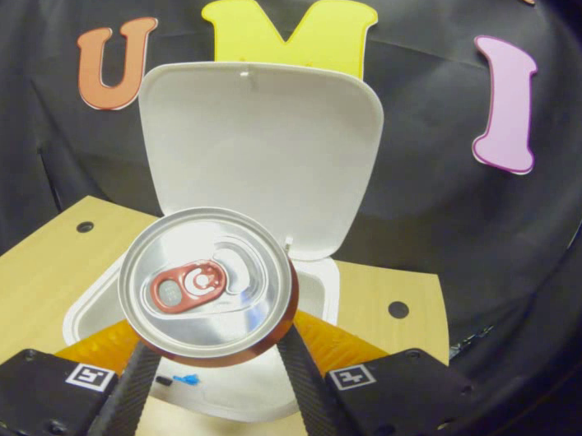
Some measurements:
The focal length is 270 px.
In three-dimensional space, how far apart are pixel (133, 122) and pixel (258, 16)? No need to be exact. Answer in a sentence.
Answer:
Pixel (133, 122) and pixel (258, 16) are 42 cm apart.
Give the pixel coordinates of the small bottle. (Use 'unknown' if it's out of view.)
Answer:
unknown
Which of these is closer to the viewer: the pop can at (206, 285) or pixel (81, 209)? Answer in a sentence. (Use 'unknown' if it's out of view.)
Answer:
Of the pop can at (206, 285) and pixel (81, 209), nearest the camera position is the pop can at (206, 285).
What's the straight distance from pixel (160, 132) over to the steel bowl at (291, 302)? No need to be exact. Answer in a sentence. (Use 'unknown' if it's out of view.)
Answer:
unknown
